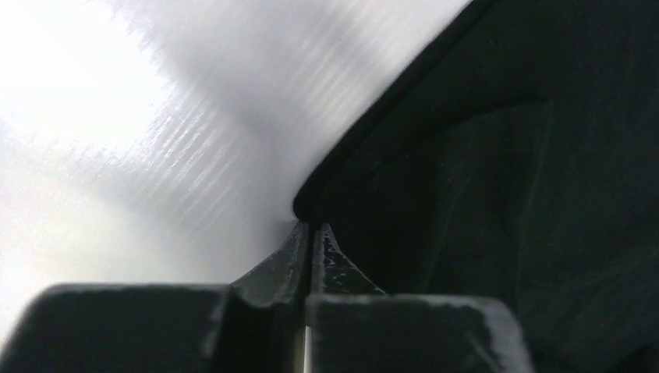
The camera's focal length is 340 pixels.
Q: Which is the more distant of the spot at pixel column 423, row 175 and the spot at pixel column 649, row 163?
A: The farther one is the spot at pixel column 649, row 163.
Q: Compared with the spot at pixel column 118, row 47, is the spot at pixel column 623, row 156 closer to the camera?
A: no
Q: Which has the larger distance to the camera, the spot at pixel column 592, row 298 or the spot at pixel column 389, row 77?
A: Looks like the spot at pixel column 592, row 298.
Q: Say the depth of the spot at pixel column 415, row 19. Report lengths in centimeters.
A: Looks like 11.9 centimetres.
